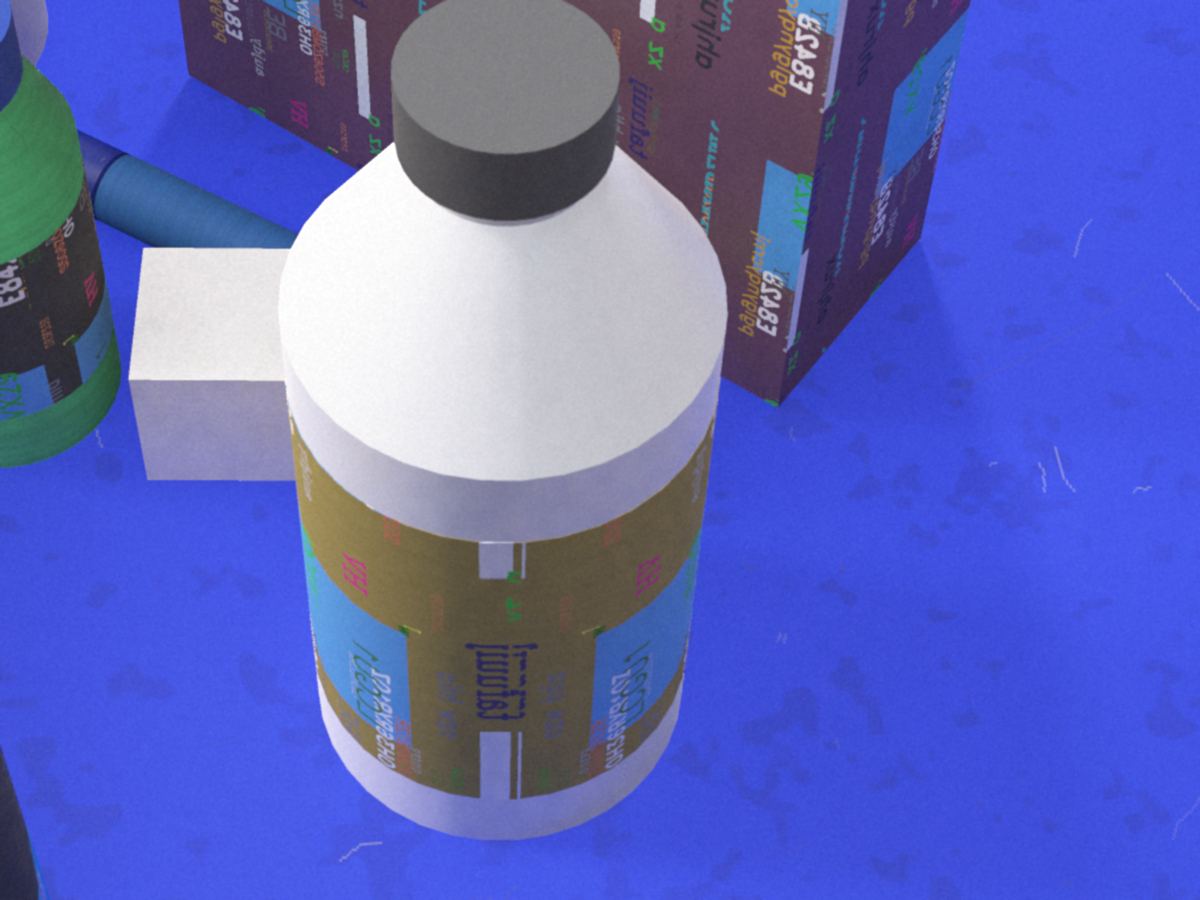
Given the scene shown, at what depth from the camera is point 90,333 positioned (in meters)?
0.466

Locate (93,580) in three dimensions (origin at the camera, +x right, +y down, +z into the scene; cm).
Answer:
(-9.3, 2.4, 46.4)

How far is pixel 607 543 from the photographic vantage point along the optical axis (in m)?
0.369

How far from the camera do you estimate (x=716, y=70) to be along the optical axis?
0.434 metres

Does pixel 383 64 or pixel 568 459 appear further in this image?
pixel 383 64

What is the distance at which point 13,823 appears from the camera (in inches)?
9.79

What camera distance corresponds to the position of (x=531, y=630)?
381mm

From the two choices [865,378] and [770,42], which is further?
[865,378]

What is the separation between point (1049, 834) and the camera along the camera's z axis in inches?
17.32

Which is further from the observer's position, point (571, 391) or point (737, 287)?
point (737, 287)

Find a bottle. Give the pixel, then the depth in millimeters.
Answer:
(502, 432), 346 millimeters

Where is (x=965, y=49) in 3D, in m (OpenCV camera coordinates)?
(0.080, -0.088, 0.553)

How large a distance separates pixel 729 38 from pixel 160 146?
0.153m

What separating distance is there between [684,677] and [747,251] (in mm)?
79

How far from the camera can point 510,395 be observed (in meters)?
0.344

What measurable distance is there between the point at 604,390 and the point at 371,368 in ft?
0.106

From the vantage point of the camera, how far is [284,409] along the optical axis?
0.461 m

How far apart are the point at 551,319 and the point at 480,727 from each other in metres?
0.089
